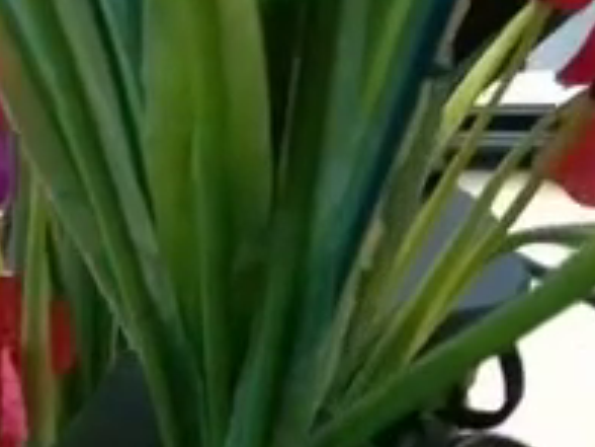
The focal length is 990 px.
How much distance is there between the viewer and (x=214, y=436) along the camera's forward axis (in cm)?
8.4

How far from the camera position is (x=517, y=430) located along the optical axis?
1.603 feet

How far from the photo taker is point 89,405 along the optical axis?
8.8 centimetres

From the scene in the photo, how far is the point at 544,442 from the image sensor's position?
482mm

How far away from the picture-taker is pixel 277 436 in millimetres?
83

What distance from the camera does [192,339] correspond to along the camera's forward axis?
0.266ft

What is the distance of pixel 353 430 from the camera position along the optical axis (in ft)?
0.270
